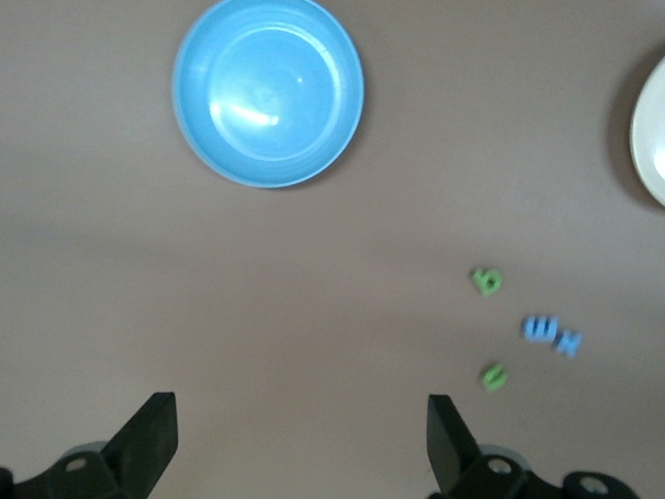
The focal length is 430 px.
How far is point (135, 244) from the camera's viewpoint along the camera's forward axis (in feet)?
1.640

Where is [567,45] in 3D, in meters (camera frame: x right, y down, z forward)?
(0.255, -0.221, 0.463)

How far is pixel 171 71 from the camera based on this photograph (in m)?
0.469

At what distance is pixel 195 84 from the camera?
45.7 centimetres

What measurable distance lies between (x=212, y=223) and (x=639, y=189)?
0.494 metres

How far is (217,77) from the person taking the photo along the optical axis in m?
0.462

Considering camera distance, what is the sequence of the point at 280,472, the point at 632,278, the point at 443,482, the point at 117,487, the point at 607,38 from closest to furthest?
the point at 117,487
the point at 443,482
the point at 607,38
the point at 632,278
the point at 280,472

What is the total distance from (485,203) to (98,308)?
480 millimetres

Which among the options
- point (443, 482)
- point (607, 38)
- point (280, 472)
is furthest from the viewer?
point (280, 472)

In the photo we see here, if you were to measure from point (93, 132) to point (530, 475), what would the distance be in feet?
1.735

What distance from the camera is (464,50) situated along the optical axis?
1.523 ft

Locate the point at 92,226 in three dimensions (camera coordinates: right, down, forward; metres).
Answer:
(-0.283, -0.027, 0.497)

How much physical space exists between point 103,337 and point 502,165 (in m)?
0.519

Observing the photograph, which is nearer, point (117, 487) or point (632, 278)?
point (117, 487)

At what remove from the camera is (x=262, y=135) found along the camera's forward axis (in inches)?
18.60

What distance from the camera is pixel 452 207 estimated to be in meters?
0.492

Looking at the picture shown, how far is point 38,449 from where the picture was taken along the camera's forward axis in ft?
1.788

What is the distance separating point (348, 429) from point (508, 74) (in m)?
0.461

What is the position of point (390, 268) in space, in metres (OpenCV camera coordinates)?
(0.068, 0.022, 0.503)

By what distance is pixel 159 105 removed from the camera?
0.475 m

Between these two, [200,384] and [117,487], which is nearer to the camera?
[117,487]

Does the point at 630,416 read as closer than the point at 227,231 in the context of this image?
No

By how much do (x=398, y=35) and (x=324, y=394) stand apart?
427 mm
